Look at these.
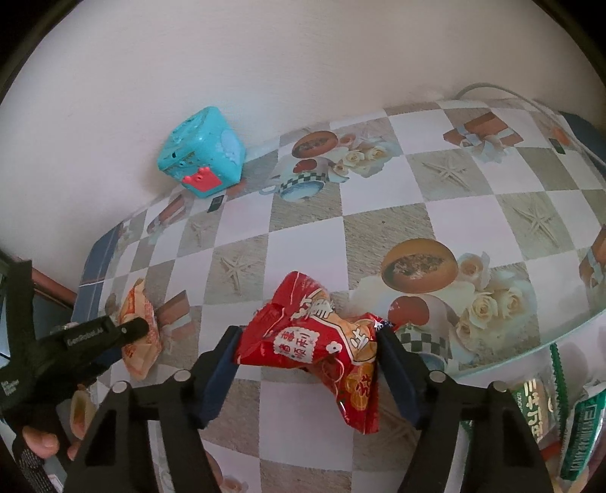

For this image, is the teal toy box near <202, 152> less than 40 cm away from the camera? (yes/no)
Yes

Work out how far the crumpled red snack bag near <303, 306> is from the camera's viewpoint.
11.4 cm

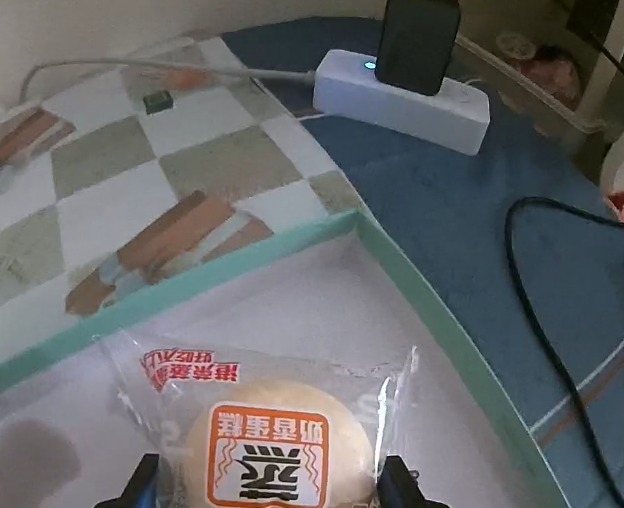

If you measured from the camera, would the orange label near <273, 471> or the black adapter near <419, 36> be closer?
The orange label

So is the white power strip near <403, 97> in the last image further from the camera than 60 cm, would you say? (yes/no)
No

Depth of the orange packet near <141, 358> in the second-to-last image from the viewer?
16.9 cm

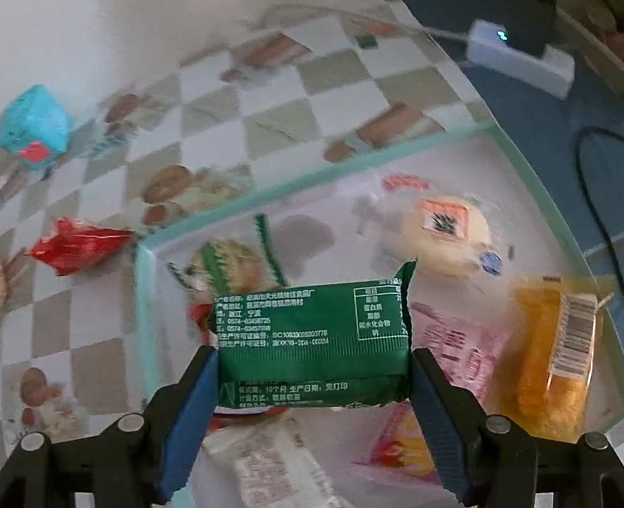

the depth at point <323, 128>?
30.2 cm

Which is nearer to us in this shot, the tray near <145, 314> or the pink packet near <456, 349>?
The pink packet

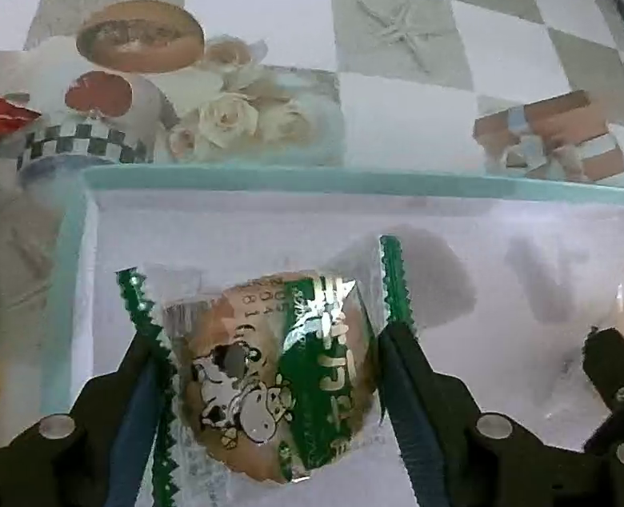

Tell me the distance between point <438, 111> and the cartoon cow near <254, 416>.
15.7 cm

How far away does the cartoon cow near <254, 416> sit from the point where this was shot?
9.7 cm

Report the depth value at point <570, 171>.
21.7 cm

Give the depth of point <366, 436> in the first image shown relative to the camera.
11.2 cm

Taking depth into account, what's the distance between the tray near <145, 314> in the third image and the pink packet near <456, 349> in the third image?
20.5 cm

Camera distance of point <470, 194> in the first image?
14.8 cm

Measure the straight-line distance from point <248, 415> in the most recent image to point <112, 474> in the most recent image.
3.4 cm

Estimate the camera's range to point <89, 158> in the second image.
24.3 cm

